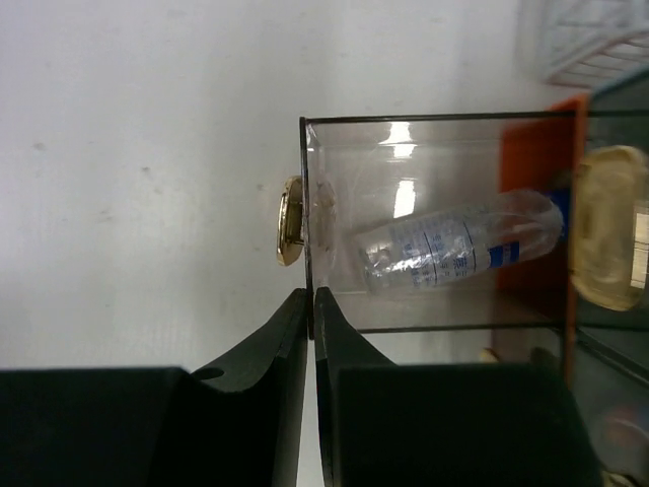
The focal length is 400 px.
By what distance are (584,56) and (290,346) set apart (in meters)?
0.209

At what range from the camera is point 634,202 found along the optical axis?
9.2cm

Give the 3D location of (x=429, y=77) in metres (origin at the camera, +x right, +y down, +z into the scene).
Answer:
(0.053, -0.086, 0.204)

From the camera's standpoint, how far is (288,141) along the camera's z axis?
211 millimetres

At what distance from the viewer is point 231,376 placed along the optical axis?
7.2cm

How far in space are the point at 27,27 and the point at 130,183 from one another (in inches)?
3.77

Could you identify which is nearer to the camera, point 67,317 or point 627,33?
point 627,33

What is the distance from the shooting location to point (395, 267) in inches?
6.93

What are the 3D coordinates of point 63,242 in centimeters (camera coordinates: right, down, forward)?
(-14.7, -0.2, 22.2)

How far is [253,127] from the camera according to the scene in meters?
0.210

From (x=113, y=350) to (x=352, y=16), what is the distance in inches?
8.82

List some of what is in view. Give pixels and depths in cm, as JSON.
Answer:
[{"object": "blue label", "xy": [456, 245], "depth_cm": 17.5}]

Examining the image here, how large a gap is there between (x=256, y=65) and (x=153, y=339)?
0.160m

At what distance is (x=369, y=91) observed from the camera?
0.676ft

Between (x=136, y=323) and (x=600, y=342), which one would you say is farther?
(x=136, y=323)

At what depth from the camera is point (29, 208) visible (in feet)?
0.724

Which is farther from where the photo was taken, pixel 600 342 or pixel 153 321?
pixel 153 321

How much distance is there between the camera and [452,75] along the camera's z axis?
20.3 cm
